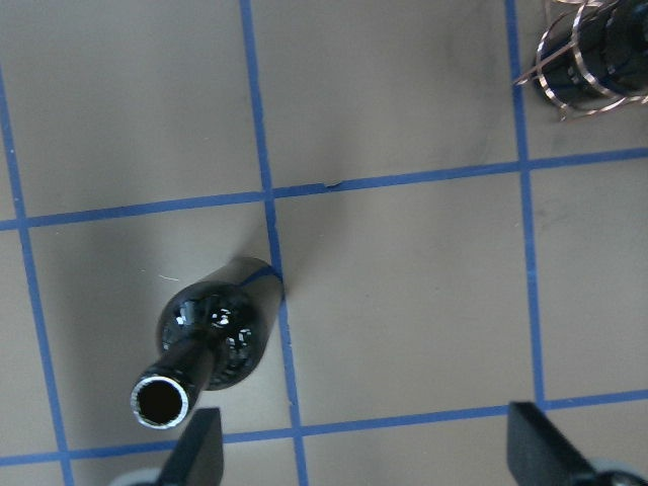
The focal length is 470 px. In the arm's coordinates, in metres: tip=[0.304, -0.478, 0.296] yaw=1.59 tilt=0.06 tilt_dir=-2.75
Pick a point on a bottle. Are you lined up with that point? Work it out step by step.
Bottle: at (215, 324)
Where the gripper would land: (346, 290)
Error right in the picture: about -0.083 m
Error up in the picture: about 0.006 m, ignoring height (the point only appears below the landing spot because of the viewpoint)
Picture right, in the arm's axes = (cos(yaw), sin(yaw)) = (cos(1.59), sin(1.59)) = (-0.019, 1.000)
Picture up, in the arm's axes = (-sin(yaw), cos(yaw)) = (-1.000, -0.019)
Move = error right * picture right + error up * picture up = -0.083 * (-0.019, 1.000) + 0.006 * (-1.000, -0.019) = (-0.004, -0.083) m
Target = tip + move = (0.304, -0.478) + (-0.004, -0.083) = (0.300, -0.561) m
Distance to move = sqrt((-0.004)^2 + (-0.083)^2) = 0.083 m
Lined up (within 0.02 m)? 0.083 >= 0.02, so no
